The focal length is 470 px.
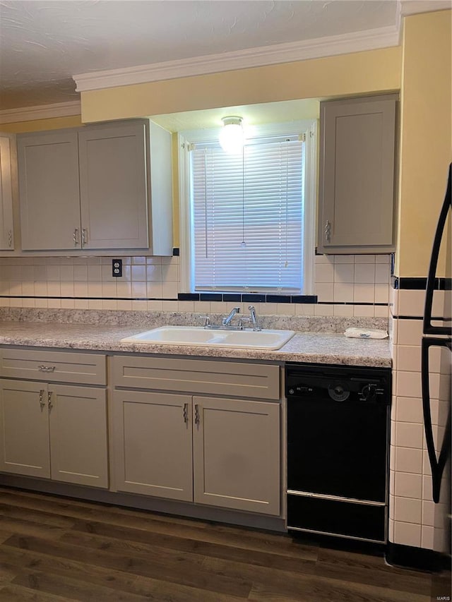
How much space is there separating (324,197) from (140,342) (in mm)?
1211

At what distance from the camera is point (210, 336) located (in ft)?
9.39

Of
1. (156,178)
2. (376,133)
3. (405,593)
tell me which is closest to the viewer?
(405,593)

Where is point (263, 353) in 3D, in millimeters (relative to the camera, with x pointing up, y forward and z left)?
(-250, 2213, -175)

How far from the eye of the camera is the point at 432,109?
191cm

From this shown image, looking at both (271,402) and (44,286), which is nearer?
(271,402)

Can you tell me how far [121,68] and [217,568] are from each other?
261 cm

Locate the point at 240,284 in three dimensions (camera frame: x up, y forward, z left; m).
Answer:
(0.11, 3.02, -0.09)

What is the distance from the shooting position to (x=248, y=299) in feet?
9.65

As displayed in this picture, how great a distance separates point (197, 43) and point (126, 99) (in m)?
0.58

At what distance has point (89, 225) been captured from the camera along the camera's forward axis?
9.50ft

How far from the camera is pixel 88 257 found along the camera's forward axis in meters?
3.27

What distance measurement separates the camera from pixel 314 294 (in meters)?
2.82

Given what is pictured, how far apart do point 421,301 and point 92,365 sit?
5.50 feet

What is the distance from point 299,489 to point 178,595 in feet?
2.29

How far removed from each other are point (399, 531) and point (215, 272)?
5.83 feet

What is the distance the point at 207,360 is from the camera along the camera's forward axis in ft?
7.63

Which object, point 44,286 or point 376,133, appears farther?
point 44,286

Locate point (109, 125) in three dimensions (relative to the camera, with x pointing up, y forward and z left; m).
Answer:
(1.04, 2.78, 0.69)

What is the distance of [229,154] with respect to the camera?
2.97 m

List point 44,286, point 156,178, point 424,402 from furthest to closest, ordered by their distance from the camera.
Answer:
point 44,286
point 156,178
point 424,402

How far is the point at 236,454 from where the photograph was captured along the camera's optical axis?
7.58 ft

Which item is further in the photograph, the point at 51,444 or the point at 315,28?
the point at 51,444
